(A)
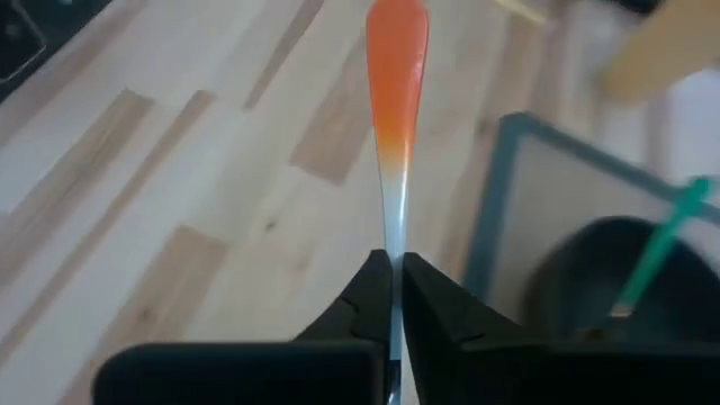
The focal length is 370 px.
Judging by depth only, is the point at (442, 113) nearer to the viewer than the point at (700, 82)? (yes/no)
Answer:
Yes.
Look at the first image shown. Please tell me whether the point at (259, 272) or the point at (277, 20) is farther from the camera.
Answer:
The point at (277, 20).
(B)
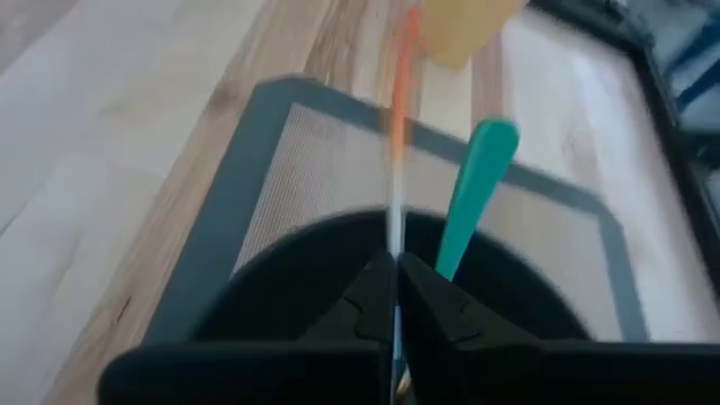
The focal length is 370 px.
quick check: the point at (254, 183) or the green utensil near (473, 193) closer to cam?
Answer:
The green utensil near (473, 193).
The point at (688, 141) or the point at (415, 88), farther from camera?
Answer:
The point at (688, 141).
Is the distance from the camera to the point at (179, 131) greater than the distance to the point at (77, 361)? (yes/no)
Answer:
Yes.
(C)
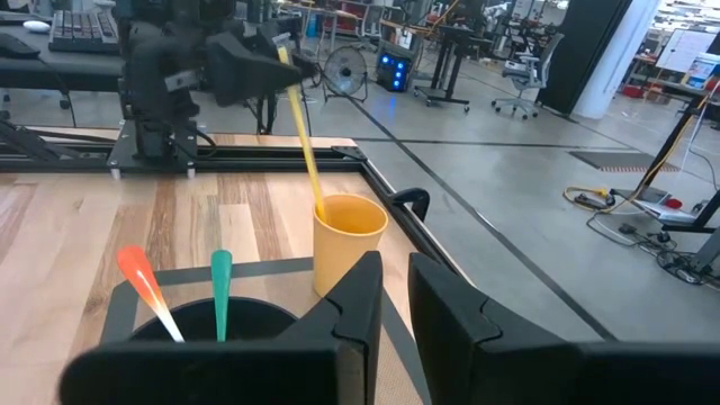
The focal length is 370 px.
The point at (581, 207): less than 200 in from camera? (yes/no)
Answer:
Yes.
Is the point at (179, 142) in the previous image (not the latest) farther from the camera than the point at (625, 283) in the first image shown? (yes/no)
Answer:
No.
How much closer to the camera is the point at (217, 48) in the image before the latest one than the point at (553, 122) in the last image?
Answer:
195.8 in.
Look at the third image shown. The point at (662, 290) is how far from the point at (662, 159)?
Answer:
About 45.5 in.
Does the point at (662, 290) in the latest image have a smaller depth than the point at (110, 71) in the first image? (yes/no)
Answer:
No.
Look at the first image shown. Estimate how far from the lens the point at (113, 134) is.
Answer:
About 9.7 in.
